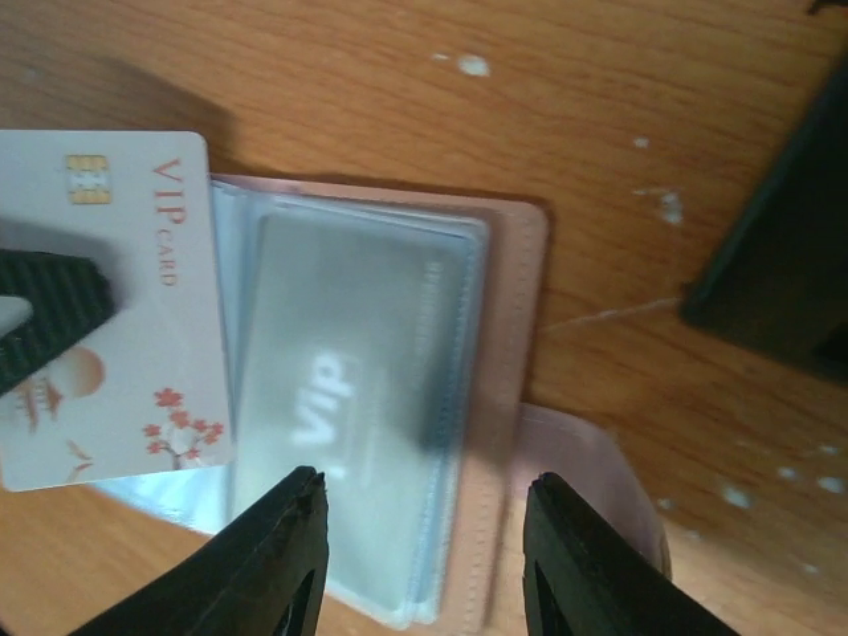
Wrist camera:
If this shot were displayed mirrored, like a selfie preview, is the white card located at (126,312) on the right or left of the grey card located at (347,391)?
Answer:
Right
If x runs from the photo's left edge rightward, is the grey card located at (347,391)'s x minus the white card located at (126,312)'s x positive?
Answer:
Yes
